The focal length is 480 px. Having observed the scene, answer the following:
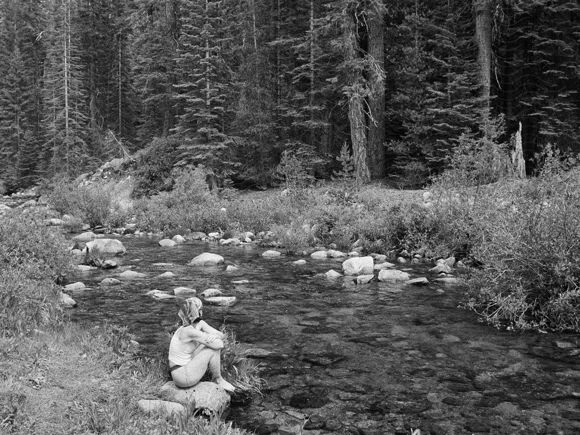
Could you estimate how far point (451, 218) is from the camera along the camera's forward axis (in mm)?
12656

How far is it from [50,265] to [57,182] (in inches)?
771

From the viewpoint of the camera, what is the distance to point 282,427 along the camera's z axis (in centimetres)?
466

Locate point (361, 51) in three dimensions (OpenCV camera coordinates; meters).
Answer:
(3.21, -7.53, 21.77)

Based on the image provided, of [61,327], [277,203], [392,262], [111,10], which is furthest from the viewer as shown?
[111,10]

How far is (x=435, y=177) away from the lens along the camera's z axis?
46.8 ft

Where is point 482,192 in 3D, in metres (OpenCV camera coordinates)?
(4.91, -0.64, 12.62)

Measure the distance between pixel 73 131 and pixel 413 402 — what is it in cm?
3210

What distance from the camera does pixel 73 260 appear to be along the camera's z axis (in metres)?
10.7

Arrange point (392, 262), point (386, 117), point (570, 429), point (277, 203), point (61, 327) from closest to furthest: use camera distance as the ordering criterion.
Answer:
1. point (570, 429)
2. point (61, 327)
3. point (392, 262)
4. point (277, 203)
5. point (386, 117)

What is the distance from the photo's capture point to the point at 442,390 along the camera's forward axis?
5.54 meters

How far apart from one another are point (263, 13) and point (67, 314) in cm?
2215

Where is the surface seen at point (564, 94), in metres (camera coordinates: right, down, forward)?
(11.03, -4.96, 20.10)

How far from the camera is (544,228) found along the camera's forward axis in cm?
779

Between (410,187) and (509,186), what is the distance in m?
9.31

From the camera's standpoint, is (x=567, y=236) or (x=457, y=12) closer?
(x=567, y=236)

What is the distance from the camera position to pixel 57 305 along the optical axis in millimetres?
7358

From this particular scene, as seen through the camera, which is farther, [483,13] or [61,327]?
[483,13]

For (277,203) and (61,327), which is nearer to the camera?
(61,327)

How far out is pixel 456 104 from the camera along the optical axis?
20.4 metres

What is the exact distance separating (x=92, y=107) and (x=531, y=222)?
1452 inches

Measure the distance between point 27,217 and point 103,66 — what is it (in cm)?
3332

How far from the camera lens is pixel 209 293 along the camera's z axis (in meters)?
9.30
